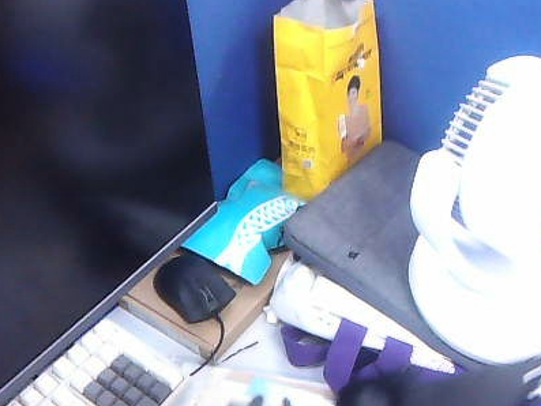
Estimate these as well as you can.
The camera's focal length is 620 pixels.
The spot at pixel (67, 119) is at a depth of 0.507 metres.
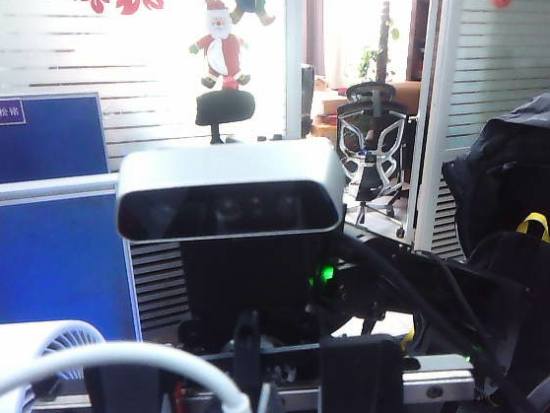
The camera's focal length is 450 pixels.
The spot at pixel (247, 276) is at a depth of 0.191 metres.
